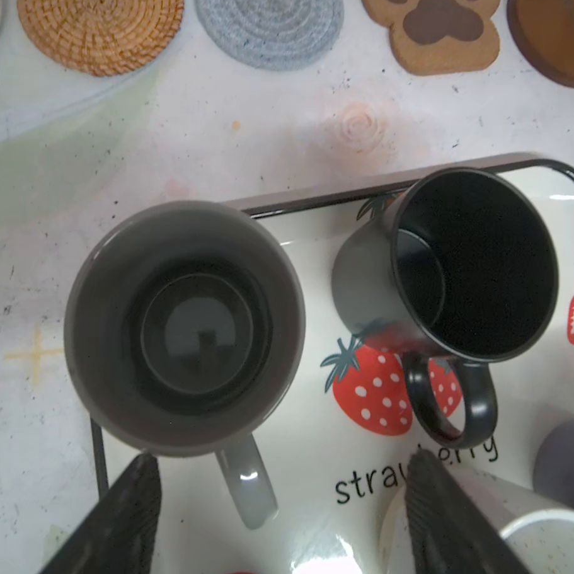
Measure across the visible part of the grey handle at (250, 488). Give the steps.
Physical size ≈ 3.3 cm
Edge pixels: (232, 441), (264, 523)
Size in pixels = √((264 - 232)² + (523 - 441)²) = 88 px
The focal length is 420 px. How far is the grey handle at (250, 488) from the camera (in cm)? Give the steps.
Depth = focal length · physical size / size in pixels = 420 · 3.3 / 88 = 15.8 cm
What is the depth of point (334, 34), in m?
0.315
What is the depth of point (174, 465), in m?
0.236
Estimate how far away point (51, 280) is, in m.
0.251
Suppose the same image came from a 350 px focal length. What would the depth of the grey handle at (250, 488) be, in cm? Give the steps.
Depth = focal length · physical size / size in pixels = 350 · 3.3 / 88 = 13.1 cm
